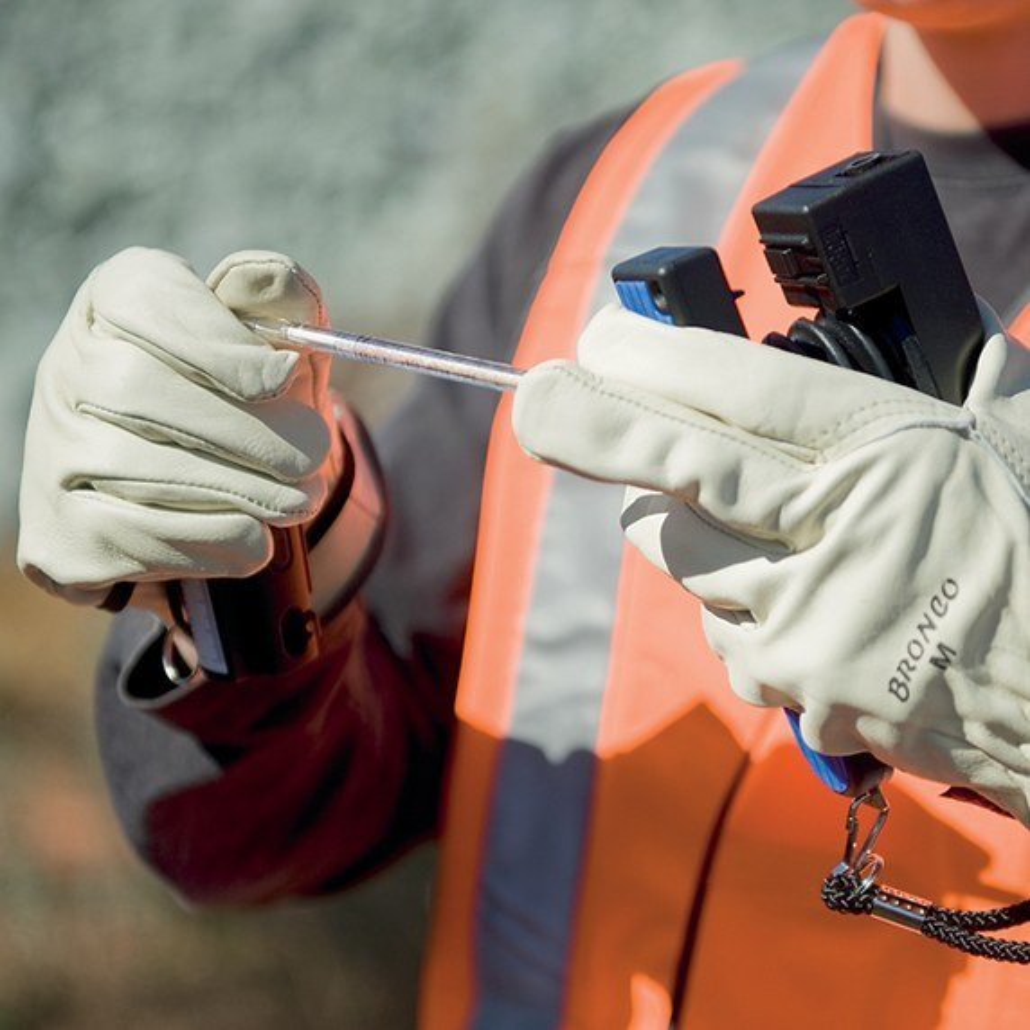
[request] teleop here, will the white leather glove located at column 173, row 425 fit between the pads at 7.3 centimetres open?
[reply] no
